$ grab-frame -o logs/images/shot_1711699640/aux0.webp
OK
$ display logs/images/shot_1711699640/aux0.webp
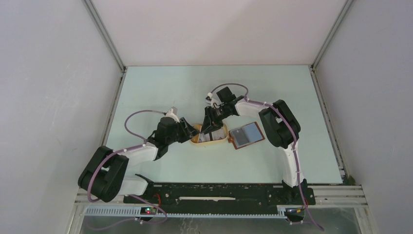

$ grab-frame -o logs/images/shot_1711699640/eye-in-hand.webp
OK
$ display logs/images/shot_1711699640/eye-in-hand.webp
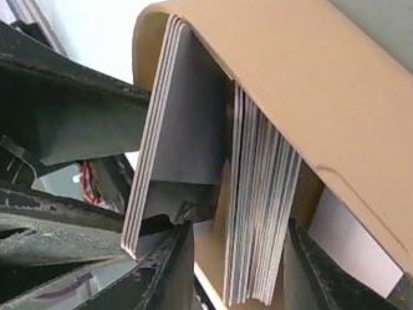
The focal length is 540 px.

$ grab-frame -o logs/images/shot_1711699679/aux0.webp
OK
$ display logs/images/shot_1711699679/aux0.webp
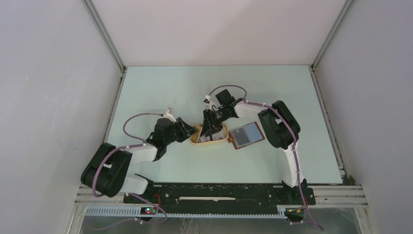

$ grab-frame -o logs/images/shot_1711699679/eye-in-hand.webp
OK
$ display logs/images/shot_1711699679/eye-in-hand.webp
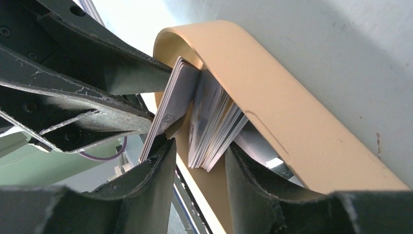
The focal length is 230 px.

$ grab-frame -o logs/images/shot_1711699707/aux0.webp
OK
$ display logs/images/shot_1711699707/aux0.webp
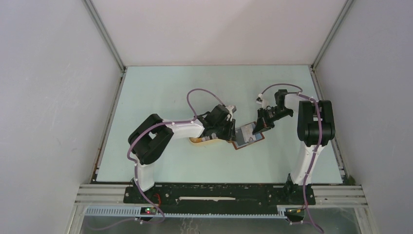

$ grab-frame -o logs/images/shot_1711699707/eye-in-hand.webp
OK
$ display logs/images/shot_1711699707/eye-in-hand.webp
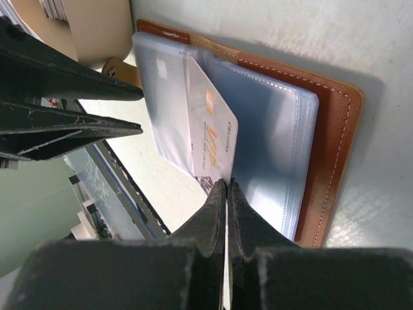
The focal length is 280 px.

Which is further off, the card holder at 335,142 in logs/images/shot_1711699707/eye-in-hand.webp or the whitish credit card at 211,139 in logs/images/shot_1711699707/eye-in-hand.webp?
The whitish credit card
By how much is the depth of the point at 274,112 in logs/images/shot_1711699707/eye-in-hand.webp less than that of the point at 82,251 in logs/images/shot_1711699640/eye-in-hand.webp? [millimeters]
39mm
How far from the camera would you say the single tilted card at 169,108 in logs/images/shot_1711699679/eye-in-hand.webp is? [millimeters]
Around 119mm
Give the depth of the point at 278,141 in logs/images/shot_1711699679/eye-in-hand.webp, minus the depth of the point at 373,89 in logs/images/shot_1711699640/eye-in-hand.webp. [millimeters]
-32mm
